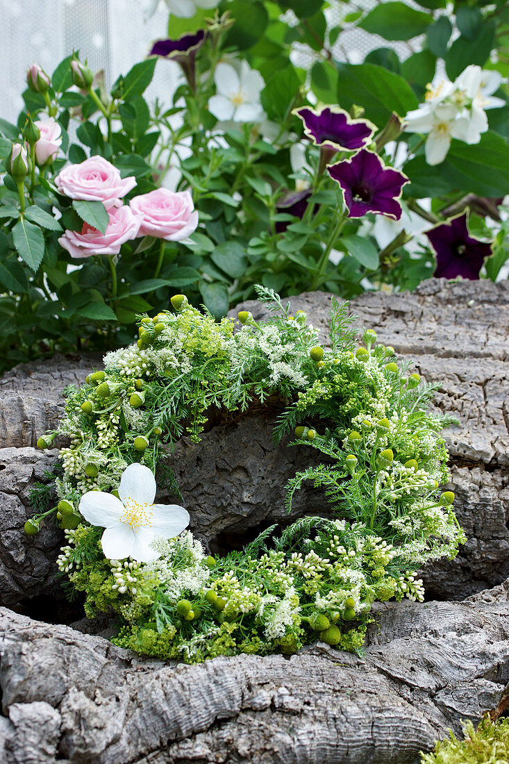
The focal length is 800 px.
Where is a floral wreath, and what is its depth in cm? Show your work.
Position in the image: (270, 565)
Opposite edges: (25, 526), (444, 464)
Size in pixels = √((444 - 25)² + (526 - 464)²) = 424 px
Physical size ≈ 16.8 cm
Depth = focal length × physical size / size in pixels = 800 × 16.8 / 424 = 31.7 cm
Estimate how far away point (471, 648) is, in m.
0.306
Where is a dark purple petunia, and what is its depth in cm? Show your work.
Position in the image: (335, 128)
Opposite edges: (294, 112), (370, 138)
Size in pixels = √((370 - 294)² + (138 - 112)²) = 80 px
Physical size ≈ 4.1 cm
Depth = focal length × physical size / size in pixels = 800 × 4.1 / 80 = 41.0 cm
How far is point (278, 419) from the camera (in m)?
0.347
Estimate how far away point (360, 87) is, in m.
0.470
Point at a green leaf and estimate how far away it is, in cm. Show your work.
Position in the image: (374, 91)
Opposite edges: (338, 78), (416, 107)
Size in pixels = √((416 - 338)² + (107 - 78)²) = 83 px
Physical size ≈ 4.9 cm
Depth = focal length × physical size / size in pixels = 800 × 4.9 / 83 = 47.2 cm
